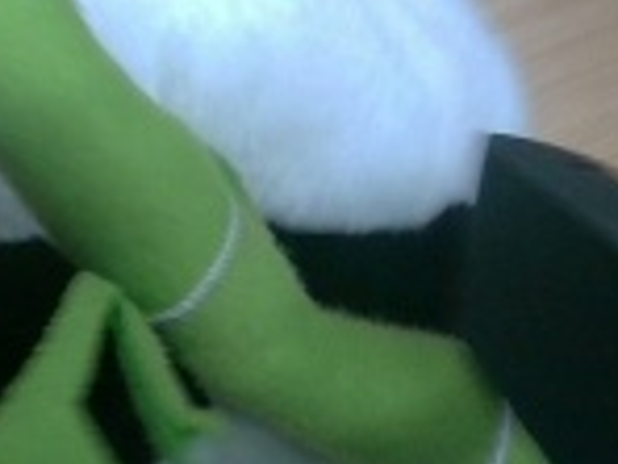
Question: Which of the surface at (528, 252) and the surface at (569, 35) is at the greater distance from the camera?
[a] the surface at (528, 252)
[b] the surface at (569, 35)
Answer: [b] the surface at (569, 35)

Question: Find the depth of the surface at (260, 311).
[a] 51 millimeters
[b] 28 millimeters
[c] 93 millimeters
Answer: [c] 93 millimeters

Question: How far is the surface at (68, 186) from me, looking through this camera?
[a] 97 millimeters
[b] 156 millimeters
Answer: [a] 97 millimeters

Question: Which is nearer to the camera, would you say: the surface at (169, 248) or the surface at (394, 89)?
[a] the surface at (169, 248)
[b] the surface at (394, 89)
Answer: [a] the surface at (169, 248)

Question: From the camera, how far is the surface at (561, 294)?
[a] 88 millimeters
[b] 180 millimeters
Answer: [a] 88 millimeters

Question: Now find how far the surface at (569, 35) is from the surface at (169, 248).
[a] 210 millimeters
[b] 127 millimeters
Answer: [a] 210 millimeters

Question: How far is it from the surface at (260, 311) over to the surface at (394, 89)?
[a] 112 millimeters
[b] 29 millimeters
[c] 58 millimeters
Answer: [c] 58 millimeters

